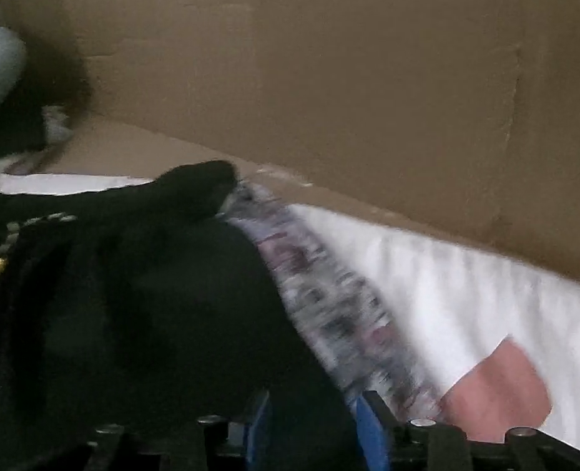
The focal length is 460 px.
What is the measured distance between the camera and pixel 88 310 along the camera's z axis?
26.9 cm

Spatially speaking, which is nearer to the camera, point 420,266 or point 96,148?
point 420,266

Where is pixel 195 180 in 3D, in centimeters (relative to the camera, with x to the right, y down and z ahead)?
(-6.9, -4.1, 33.4)

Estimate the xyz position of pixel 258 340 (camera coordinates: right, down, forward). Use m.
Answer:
(-0.017, 0.057, 0.248)

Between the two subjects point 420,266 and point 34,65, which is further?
point 34,65

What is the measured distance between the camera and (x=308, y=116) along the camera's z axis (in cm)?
36.5

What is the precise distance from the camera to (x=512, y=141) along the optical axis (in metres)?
0.259

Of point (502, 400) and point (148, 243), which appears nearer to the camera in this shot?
point (502, 400)

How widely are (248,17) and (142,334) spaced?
9.91 inches

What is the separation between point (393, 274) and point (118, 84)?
40.4 cm

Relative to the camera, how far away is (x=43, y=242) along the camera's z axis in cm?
31.3

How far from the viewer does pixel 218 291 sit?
0.269m

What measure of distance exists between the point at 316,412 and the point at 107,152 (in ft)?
1.330

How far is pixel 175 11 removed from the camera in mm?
384

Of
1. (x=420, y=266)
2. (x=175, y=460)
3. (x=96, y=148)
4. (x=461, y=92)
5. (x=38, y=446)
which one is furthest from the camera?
(x=96, y=148)

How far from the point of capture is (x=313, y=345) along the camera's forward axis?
0.244 metres

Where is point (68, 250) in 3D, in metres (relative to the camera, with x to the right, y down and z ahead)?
(-0.161, 0.007, 0.308)

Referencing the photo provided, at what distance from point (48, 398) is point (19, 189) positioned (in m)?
0.280

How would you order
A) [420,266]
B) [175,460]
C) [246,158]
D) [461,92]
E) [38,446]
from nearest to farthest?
1. [175,460]
2. [38,446]
3. [461,92]
4. [420,266]
5. [246,158]

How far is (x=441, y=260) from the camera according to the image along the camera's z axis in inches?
11.87

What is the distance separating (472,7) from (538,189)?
0.122 metres

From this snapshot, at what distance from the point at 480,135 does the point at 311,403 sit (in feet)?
0.632

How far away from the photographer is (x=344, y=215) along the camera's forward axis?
1.165 ft
